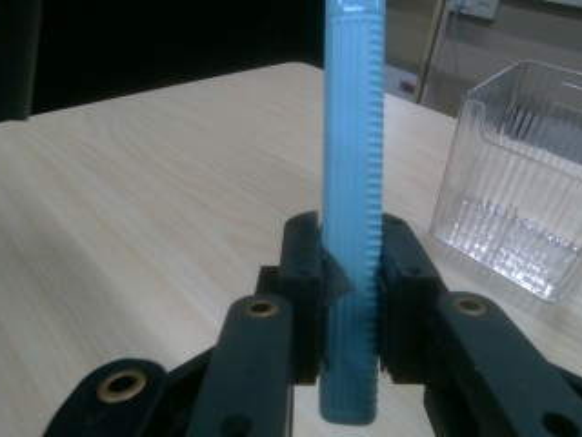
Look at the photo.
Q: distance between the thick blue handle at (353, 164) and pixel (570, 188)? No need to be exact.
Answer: Between the thick blue handle at (353, 164) and pixel (570, 188), the distance is 0.19 metres.
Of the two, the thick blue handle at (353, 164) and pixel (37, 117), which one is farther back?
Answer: Between the thick blue handle at (353, 164) and pixel (37, 117), the object deeper in the scene is pixel (37, 117).
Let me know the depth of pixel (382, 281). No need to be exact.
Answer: The range from the camera to pixel (382, 281) is 0.08 metres.
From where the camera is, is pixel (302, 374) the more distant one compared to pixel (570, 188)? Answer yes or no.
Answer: No
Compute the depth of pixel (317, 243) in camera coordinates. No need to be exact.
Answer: The estimated depth of pixel (317, 243) from the camera is 0.08 metres.
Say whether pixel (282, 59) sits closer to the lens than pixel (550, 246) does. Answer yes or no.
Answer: No
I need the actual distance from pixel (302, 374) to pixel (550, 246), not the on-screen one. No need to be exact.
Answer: The vector from pixel (302, 374) to pixel (550, 246) has a length of 0.22 metres.
